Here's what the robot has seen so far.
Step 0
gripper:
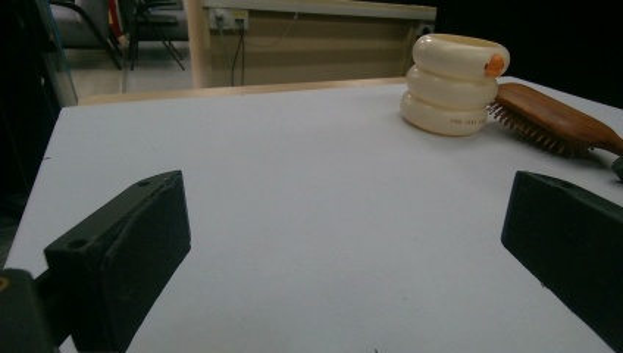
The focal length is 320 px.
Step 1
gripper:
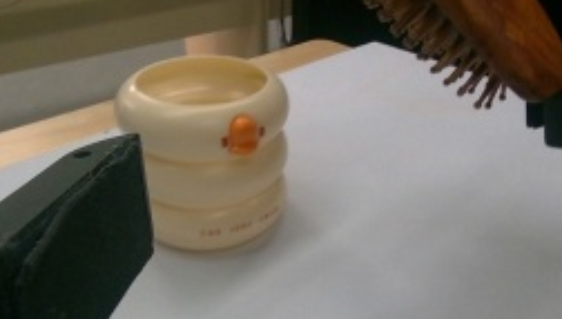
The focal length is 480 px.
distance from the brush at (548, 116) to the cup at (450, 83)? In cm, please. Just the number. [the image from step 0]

11.8

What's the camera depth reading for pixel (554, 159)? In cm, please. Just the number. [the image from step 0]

33.9

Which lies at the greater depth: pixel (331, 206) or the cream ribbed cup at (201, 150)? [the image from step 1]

pixel (331, 206)

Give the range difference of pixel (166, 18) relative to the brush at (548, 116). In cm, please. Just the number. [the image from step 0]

268.9

